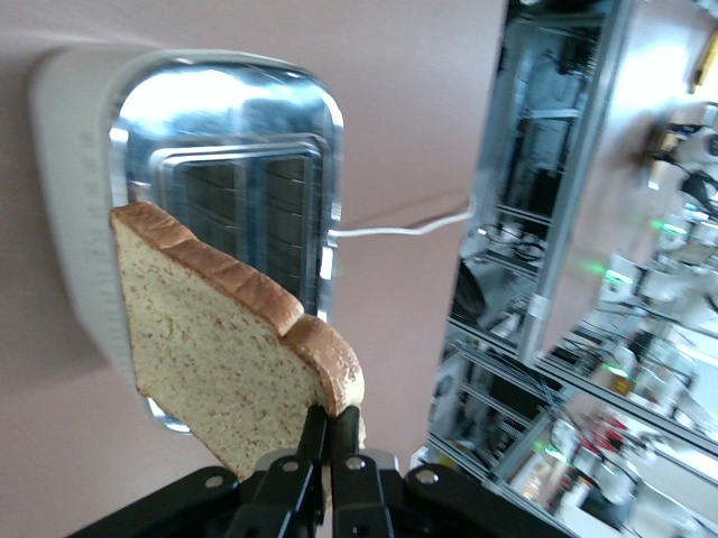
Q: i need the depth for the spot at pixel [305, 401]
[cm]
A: Roughly 15.5 cm from the viewpoint.
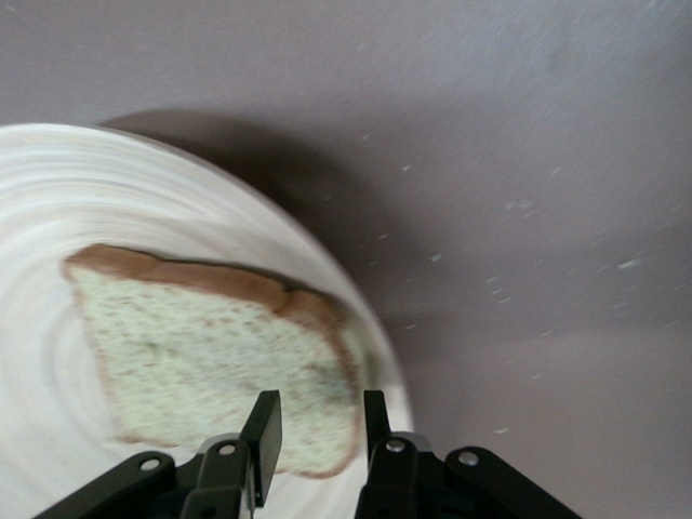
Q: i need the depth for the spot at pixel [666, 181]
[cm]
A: Roughly 17.4 cm from the viewpoint.
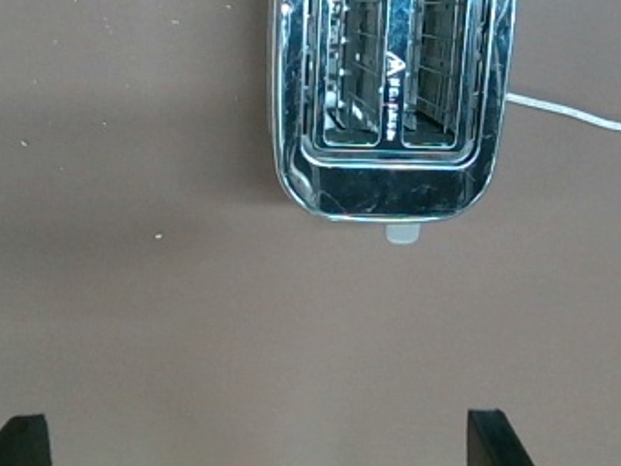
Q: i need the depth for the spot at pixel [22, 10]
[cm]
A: Roughly 58.5 cm from the viewpoint.
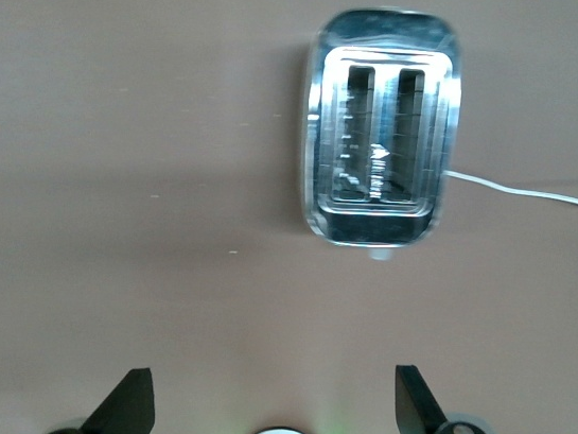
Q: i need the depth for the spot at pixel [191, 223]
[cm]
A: Roughly 63.7 cm from the viewpoint.
